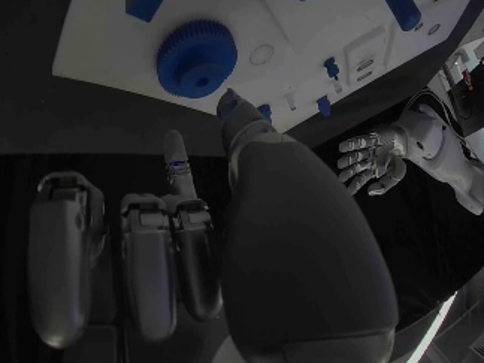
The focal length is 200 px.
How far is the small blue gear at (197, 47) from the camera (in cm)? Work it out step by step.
Real span ≈ 5.0 cm
Edges: (197, 21), (197, 97)
Span in the image = 97 - 21 = 76 px
Distance from the camera = focal length × real span / span in the image = 200 × 5.0 / 76 = 13.2 cm
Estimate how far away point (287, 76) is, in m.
0.218
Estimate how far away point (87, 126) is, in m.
0.170
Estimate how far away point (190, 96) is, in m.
0.153
